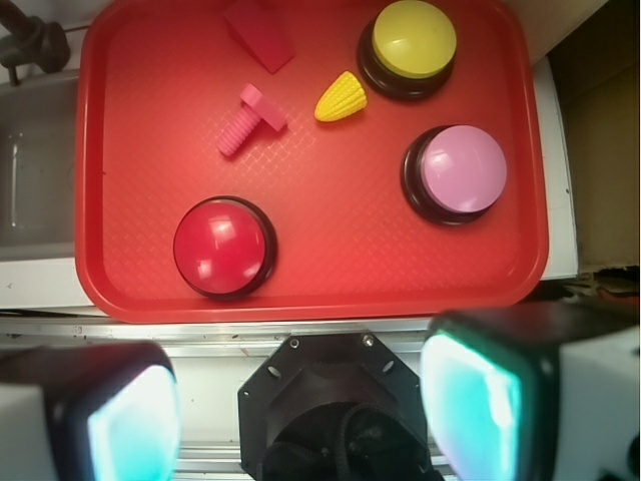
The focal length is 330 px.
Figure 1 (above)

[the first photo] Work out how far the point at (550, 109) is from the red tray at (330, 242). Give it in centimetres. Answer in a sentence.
The actual distance between the point at (550, 109) and the red tray at (330, 242) is close to 26.1 cm.
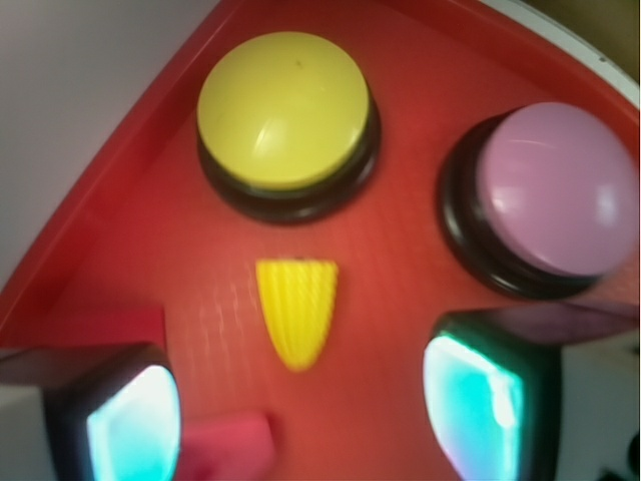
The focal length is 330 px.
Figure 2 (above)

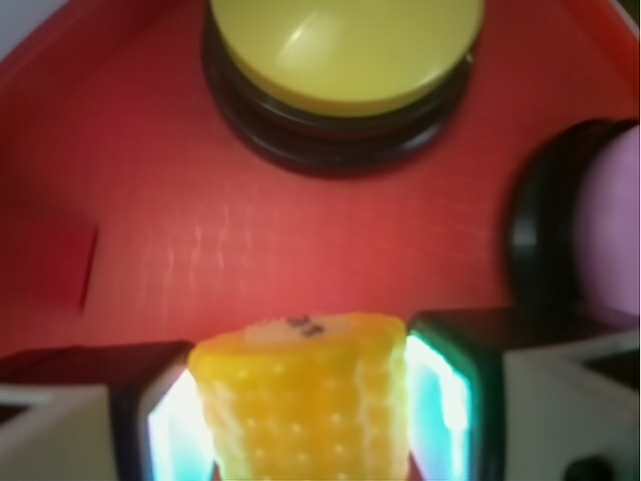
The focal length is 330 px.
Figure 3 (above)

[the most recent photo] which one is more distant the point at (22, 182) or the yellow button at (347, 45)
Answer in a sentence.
Ranking the point at (22, 182) and the yellow button at (347, 45) by depth, the farther comes out as the point at (22, 182).
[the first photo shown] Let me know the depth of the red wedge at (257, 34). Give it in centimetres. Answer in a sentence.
The z-distance from the camera to the red wedge at (257, 34) is 28.6 cm.
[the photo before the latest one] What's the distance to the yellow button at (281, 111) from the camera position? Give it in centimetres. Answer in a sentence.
The image puts the yellow button at (281, 111) at a depth of 13.0 cm.
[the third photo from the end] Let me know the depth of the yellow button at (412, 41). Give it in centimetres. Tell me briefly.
The depth of the yellow button at (412, 41) is 26.4 cm.
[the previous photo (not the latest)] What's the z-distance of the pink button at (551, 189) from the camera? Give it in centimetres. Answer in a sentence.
In camera coordinates, the pink button at (551, 189) has a depth of 12.1 cm.
